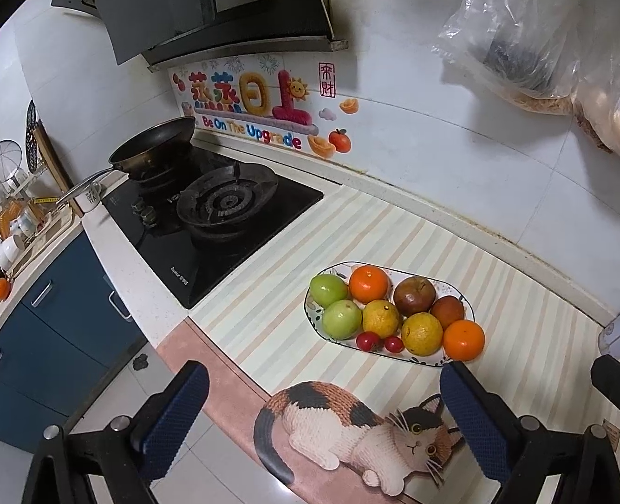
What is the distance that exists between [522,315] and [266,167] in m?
0.65

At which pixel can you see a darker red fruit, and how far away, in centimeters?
[447, 311], 37.8 centimeters

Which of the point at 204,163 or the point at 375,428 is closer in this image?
the point at 375,428

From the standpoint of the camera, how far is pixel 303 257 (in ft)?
1.80

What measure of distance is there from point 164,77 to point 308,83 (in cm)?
73.3

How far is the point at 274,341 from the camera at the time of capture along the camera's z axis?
17.09 inches

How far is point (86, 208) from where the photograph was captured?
79.7 centimetres

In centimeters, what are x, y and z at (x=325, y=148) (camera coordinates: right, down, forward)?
(3.6, -25.8, 67.9)

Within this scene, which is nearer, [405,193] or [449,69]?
[449,69]

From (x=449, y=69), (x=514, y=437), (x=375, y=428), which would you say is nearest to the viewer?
(x=514, y=437)

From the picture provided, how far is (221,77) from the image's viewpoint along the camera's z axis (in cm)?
72.5

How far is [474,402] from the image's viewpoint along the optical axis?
0.07 m

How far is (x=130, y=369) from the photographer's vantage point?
3.904ft

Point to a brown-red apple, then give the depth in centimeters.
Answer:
[415, 295], 39.7 centimeters

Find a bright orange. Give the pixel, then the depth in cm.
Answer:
(464, 340), 32.7 cm

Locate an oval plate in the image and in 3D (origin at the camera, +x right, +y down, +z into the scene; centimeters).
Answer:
(414, 361), at (14.7, 15.3, 36.0)

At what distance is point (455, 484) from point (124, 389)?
4.912ft

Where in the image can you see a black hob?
(210,229)

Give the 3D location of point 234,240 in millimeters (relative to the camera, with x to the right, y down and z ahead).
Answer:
(-159, -25, 591)

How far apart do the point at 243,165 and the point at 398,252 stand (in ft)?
1.50

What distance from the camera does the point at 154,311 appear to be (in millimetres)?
492

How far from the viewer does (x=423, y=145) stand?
1.622 ft
